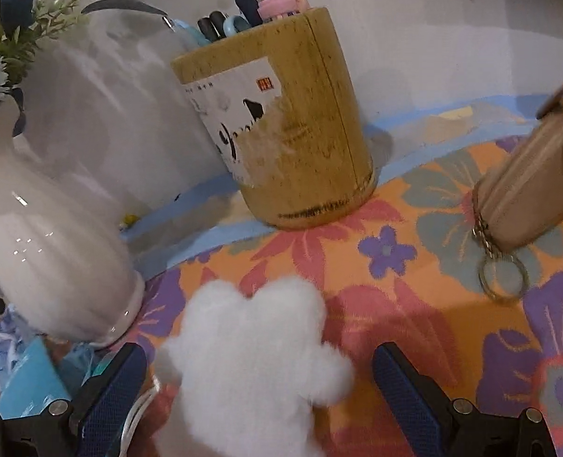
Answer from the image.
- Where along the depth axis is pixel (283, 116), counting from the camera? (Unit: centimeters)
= 13.5
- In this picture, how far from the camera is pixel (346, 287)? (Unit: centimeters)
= 14.1
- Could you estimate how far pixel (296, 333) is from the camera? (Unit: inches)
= 3.9
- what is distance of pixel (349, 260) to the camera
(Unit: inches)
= 5.9
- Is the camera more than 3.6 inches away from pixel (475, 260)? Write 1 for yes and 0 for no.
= 1
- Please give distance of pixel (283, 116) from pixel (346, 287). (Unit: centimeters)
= 9.0
